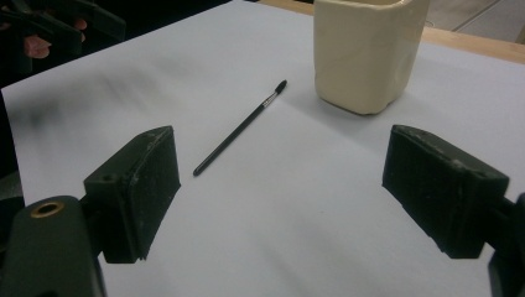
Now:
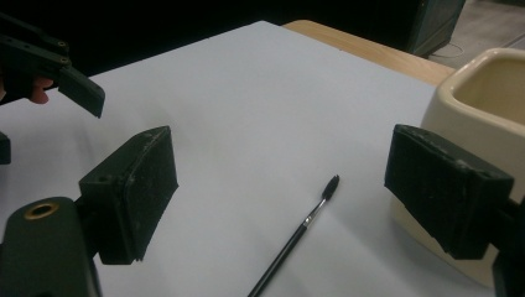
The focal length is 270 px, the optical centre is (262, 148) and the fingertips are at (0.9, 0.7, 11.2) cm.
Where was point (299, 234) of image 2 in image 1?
[258, 110]
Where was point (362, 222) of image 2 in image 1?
[302, 102]
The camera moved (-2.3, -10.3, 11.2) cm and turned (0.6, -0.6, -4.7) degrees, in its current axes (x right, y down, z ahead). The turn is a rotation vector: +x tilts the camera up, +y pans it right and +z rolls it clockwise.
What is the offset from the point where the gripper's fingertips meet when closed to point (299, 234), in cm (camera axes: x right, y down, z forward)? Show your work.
In image 1: (258, 110)
Lens distortion: small
Corrected for the turn = (258, 110) rotated by (-0.6, 0.6, 4.7) degrees = (264, 113)
Disparity in y = 113 − 234 = -121 px
Pixels from centre = 113 − 148 = -35 px
Depth = (focal length × move down − pixels from centre × move ahead) ÷ disparity = (270 × (-10.3) − (-35) × 11.2) ÷ (-121) = (-2781 − (-392)) ÷ (-121) = -2389 ÷ (-121) = 19.7 cm
Right of the camera = (x − centre x) × depth ÷ focal length = (299 − 262) × 19.7 ÷ 270 = 2.7 cm
Down from the camera = (y − centre y) × depth ÷ focal length = (234 − 148) × 19.7 ÷ 270 = 6.3 cm
From the fingertips = (right, down, depth) − fingertips = (2.7, 6.3, 19.7) − (0.9, 0.7, 11.2) = (1.8, 5.6, 8.5) cm
Would closing now pinch that exact spot? no
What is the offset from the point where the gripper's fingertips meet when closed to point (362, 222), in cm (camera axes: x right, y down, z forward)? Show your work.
In image 1: (302, 102)
Lens distortion: small
Corrected for the turn = (302, 102) rotated by (-0.6, 0.6, 4.7) degrees = (308, 108)
Disparity in y = 108 − 222 = -114 px
Pixels from centre = 108 − 148 = -40 px
Depth = (focal length × move down − pixels from centre × move ahead) ÷ disparity = (270 × (-10.3) − (-40) × 11.2) ÷ (-114) = (-2781 − (-448)) ÷ (-114) = -2333 ÷ (-114) = 20.5 cm
Right of the camera = (x − centre x) × depth ÷ focal length = (362 − 262) × 20.5 ÷ 270 = 7.6 cm
Down from the camera = (y − centre y) × depth ÷ focal length = (222 − 148) × 20.5 ÷ 270 = 5.6 cm
From the fingertips = (right, down, depth) − fingertips = (7.6, 5.6, 20.5) − (0.9, 0.7, 11.2) = (6.7, 4.9, 9.3) cm
Would closing now pinch that exact spot? no
